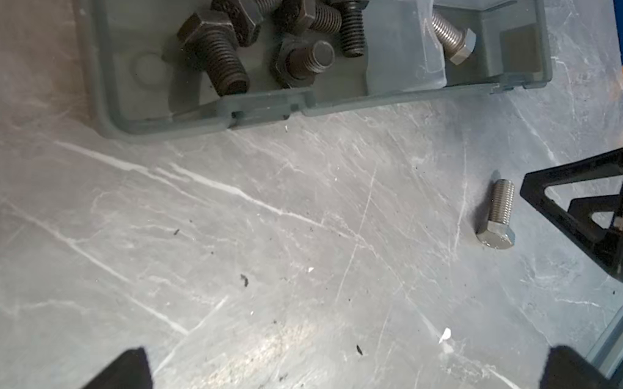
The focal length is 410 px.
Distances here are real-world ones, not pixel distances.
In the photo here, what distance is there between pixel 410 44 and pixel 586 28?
394 mm

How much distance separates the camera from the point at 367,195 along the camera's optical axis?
245 millimetres

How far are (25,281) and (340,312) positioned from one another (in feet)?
0.469

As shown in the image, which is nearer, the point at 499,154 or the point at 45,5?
the point at 45,5

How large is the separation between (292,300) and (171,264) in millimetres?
63

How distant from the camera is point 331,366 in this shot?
9.16 inches

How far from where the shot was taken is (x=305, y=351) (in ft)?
0.730

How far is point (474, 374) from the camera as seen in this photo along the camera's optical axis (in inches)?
12.26

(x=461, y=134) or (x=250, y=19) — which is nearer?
(x=250, y=19)

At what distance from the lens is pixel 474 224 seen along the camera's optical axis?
310 millimetres

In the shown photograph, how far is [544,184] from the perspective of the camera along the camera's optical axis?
242mm

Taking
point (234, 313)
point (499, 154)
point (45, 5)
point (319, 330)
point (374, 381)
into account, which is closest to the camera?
point (45, 5)

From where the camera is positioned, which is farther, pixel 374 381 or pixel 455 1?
pixel 455 1

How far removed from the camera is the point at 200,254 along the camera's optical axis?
7.42 inches

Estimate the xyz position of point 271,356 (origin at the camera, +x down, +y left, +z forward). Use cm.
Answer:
(7.1, 1.8, 21.1)

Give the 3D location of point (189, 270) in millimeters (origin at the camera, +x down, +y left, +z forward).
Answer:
(28, 51, 186)

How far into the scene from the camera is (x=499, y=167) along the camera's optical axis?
13.09 inches

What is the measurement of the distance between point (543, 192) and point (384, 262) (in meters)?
0.106

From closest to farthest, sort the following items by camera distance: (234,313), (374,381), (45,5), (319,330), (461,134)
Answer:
(45,5) < (234,313) < (319,330) < (374,381) < (461,134)

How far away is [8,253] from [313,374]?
14.4cm

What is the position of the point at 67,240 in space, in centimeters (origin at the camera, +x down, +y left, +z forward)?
(1.4, 8.7, 16.0)

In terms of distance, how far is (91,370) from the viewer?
0.549 ft

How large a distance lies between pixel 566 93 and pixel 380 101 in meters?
0.334
